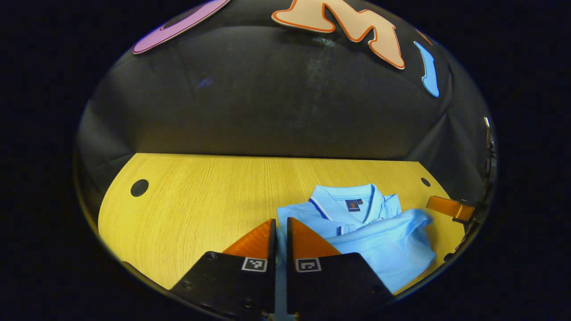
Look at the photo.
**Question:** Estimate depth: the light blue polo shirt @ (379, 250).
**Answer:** About 13.4 centimeters

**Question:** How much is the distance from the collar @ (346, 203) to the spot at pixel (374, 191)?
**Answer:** About 7.6 centimeters

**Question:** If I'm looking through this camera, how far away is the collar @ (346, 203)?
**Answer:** About 23.5 centimeters

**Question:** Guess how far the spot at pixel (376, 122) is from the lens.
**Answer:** About 28.2 centimeters

